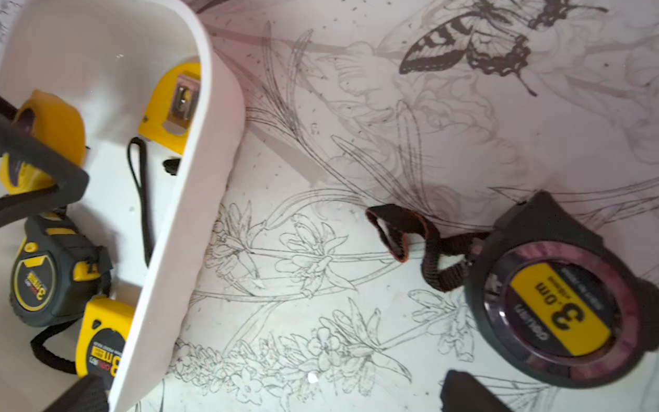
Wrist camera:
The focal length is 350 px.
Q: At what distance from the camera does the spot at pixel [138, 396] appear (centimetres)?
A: Depth: 19.0 centimetres.
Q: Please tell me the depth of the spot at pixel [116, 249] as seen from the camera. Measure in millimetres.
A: Approximately 239 millimetres.
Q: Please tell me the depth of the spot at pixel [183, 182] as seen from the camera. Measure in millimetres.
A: Close to 160 millimetres.
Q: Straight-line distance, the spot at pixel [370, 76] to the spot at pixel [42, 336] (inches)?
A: Best guess: 11.1 inches.
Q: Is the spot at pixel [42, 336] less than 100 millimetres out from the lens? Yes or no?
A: no
